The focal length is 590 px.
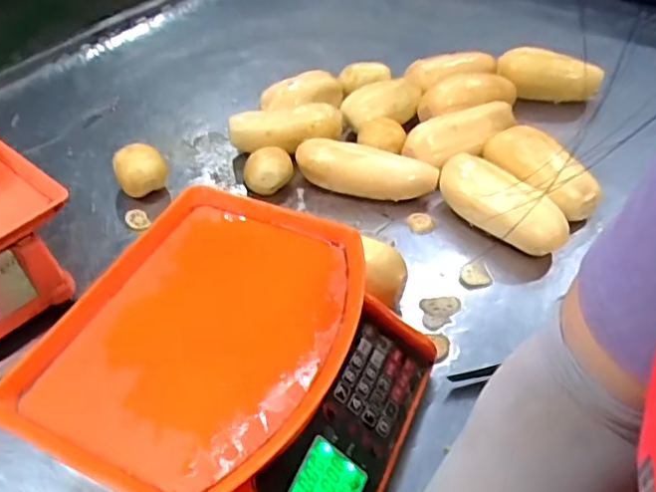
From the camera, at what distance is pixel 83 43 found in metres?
1.154

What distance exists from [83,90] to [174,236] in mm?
623

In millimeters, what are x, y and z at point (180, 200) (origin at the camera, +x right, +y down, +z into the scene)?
(-148, -45, 587)

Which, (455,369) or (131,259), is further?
(455,369)

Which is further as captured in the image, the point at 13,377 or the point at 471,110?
the point at 471,110

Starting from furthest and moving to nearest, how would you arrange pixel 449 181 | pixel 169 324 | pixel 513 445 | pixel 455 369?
pixel 449 181, pixel 455 369, pixel 169 324, pixel 513 445

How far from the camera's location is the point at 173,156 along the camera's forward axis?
848 millimetres

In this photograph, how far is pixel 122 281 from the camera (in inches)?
19.92

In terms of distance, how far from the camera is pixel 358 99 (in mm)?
844

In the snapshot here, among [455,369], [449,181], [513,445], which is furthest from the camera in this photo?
[449,181]

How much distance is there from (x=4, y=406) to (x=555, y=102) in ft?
2.729

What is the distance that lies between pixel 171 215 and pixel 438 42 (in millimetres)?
818

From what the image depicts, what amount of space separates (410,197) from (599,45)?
61.6 cm

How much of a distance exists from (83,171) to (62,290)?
0.905 feet

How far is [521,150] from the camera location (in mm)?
737

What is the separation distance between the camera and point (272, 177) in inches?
29.30

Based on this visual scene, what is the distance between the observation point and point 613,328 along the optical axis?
0.297 metres

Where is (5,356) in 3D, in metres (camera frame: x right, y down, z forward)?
(-0.342, 0.117, 0.610)

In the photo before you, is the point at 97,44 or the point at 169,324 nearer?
the point at 169,324

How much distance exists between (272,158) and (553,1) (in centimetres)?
83.2

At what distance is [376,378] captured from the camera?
1.696 ft

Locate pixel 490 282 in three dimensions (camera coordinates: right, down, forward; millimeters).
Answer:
(178, 40, 662)

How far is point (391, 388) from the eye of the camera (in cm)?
51.5
